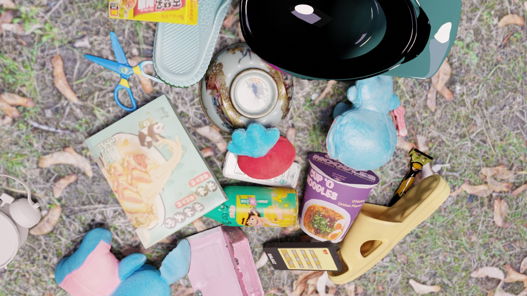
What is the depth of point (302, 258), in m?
0.65
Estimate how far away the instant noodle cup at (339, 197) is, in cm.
64.1
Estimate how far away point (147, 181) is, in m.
0.57
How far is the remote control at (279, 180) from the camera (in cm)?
65.6
